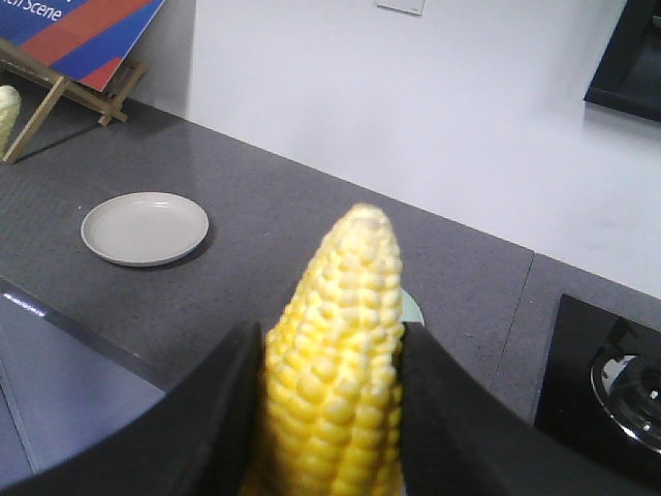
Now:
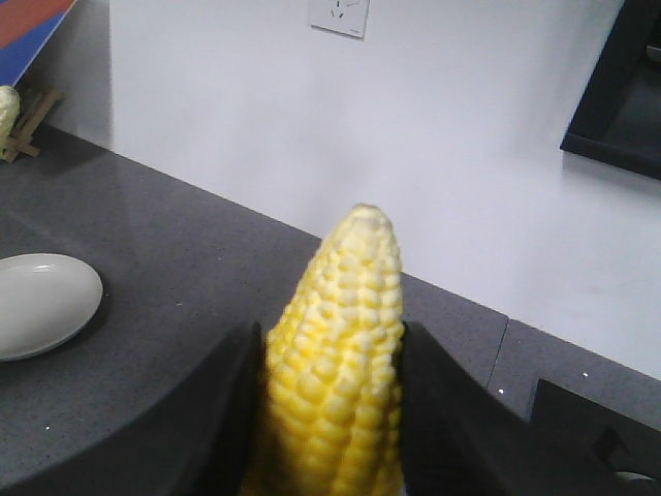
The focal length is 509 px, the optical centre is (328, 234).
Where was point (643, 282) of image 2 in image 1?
[649, 215]
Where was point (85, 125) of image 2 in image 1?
[161, 97]
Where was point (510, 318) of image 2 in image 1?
[536, 252]
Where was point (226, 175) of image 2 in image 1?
[289, 137]
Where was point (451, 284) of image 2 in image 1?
[486, 226]
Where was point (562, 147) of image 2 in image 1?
[585, 98]
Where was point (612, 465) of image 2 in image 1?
[622, 349]
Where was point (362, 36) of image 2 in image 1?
[420, 13]
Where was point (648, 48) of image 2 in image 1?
[653, 17]
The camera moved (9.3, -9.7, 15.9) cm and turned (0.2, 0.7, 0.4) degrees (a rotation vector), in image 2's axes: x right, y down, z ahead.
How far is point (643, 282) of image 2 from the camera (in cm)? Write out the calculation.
In image 1: (649, 215)
Lens distortion: small
Corrected for the turn = (649, 215) rotated by (-0.2, -0.7, -0.4) degrees = (640, 215)
Disparity in y = 215 - 282 = -67 px
Pixels from centre = 215 - 234 = -19 px
Depth = (focal length × move down - pixels from centre × move ahead) / disparity = (509 × (-9.7) - (-19) × 15.9) / (-67) = (-4937.3 - (-302.1)) / (-67) = -4635.2 / (-67) = 69.2 cm
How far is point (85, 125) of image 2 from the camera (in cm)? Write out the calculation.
In image 1: (161, 97)
Lens distortion: small
Corrected for the turn = (161, 97) rotated by (-0.2, -0.7, -0.4) degrees = (153, 100)
Disparity in x = 153 - 85 = 68 px
Pixels from centre = 153 - 328 = -175 px
Depth = (focal length × move right - pixels from centre × move ahead) / disparity = (509 × 9.3 - (-175) × 15.9) / 68 = (4733.7 - (-2782.5)) / 68 = 7516.2 / 68 = 110.5 cm
